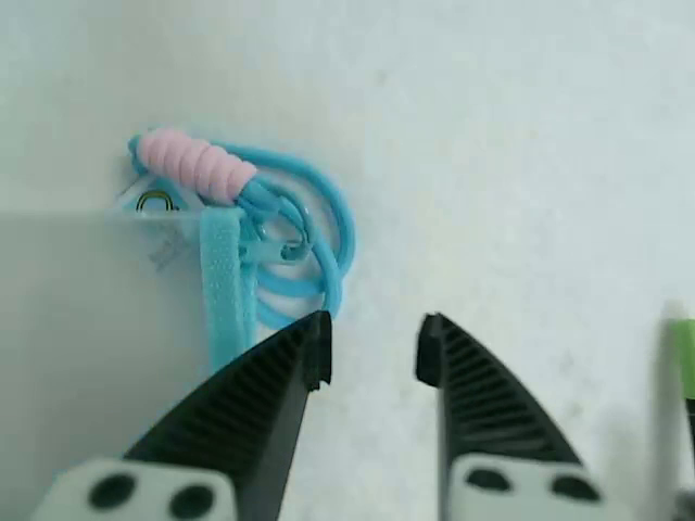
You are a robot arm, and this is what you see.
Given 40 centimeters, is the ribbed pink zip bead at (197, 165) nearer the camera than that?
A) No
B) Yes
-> B
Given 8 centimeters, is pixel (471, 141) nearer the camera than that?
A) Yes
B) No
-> B
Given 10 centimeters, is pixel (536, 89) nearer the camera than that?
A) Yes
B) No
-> B
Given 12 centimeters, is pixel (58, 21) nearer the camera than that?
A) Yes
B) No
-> B
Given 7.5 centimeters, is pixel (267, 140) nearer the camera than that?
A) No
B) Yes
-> A
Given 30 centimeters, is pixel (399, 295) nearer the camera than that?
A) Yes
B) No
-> A
